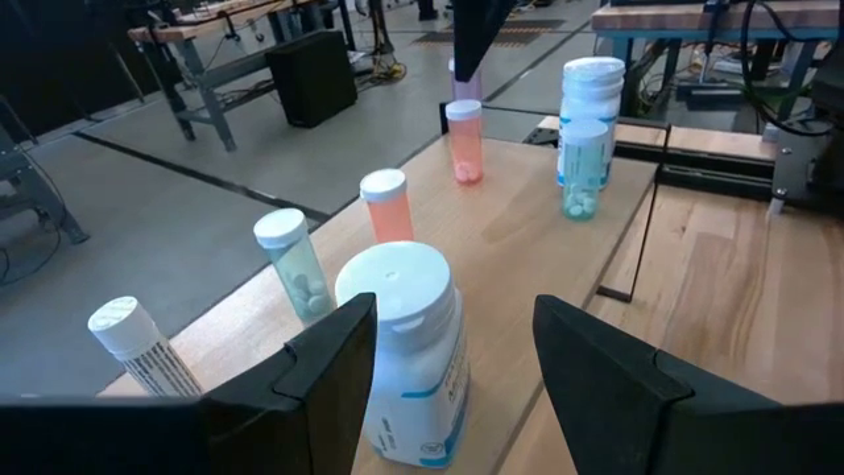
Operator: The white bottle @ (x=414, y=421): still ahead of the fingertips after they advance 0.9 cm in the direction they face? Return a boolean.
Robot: true
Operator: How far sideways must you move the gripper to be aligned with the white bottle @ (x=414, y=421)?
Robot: Probably 14 mm left.
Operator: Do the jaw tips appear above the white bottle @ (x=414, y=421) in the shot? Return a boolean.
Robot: True.
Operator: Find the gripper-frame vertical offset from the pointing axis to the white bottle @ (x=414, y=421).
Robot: You'd move 54 mm down.
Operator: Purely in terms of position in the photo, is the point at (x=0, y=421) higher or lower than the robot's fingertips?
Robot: The point at (x=0, y=421) is lower in the photo.
